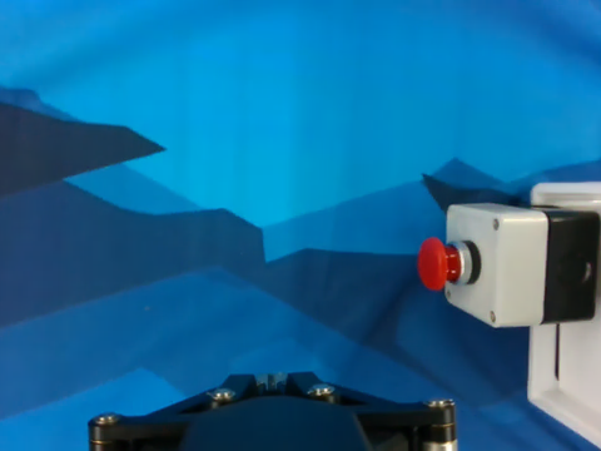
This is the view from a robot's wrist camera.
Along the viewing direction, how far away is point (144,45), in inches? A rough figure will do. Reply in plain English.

The distance between the lens and point (144,45) is 15 in.

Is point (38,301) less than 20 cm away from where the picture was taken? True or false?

False.

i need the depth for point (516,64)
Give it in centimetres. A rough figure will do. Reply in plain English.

Point (516,64) has a depth from the camera of 42 cm.

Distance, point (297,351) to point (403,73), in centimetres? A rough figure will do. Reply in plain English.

distance from point (297,351) to point (403,73) is roughly 21 cm

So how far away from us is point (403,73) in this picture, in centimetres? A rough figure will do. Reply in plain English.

From where the picture was taken, point (403,73) is about 41 cm away.

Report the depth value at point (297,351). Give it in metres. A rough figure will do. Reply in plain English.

Measured from the camera, point (297,351) is 0.41 m away.

